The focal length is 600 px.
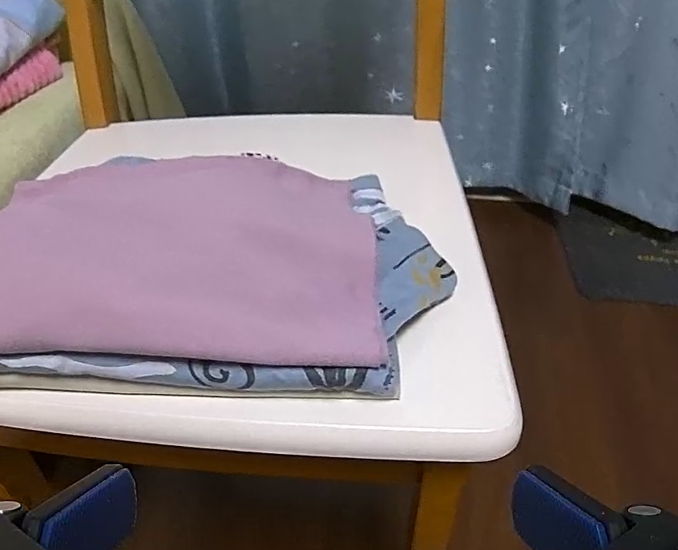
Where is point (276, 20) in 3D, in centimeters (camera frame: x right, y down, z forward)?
(-10.3, -43.6, 95.2)

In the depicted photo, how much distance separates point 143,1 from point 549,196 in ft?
2.74

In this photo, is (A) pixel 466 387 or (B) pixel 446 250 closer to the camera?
(A) pixel 466 387

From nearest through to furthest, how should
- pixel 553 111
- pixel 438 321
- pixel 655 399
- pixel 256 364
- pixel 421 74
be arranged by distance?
1. pixel 256 364
2. pixel 438 321
3. pixel 421 74
4. pixel 655 399
5. pixel 553 111

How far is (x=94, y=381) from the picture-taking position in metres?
0.28

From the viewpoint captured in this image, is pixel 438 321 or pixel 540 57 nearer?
pixel 438 321

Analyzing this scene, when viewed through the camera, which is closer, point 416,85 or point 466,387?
point 466,387

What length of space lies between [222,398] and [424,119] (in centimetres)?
38.1

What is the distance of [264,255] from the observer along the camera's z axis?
1.029ft

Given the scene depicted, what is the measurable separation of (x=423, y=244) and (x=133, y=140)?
0.35 metres

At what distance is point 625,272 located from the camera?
102.7cm

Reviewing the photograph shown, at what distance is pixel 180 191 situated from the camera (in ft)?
1.19

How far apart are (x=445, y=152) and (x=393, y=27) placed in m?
0.53

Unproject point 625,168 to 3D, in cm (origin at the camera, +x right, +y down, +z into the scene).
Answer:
(55.1, -21.6, 105.3)

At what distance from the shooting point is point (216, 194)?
360 millimetres

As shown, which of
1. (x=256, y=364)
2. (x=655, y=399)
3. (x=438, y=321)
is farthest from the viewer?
(x=655, y=399)

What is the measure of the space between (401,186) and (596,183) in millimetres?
805

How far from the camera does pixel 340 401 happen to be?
0.28 m

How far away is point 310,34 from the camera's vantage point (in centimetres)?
95.8

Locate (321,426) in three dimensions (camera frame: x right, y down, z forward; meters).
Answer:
(-0.008, 0.071, 0.273)

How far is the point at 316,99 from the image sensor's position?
103.8 centimetres

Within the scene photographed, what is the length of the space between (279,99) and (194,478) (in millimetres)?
671

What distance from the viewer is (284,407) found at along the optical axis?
280mm
